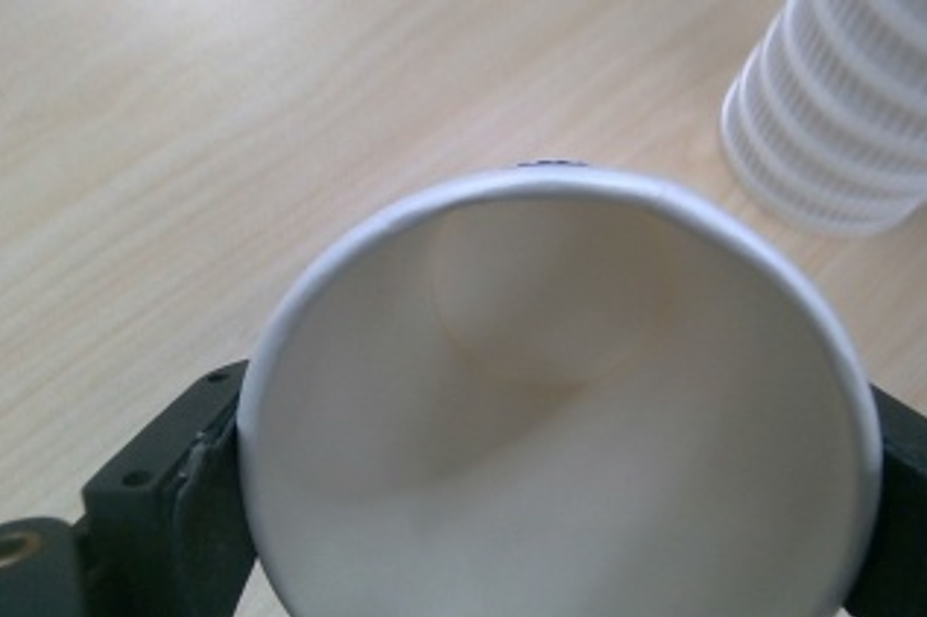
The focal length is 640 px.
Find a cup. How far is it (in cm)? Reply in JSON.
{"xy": [560, 440], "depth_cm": 11.3}
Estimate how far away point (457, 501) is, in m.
0.102
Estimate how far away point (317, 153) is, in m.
0.227
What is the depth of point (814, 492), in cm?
7.8
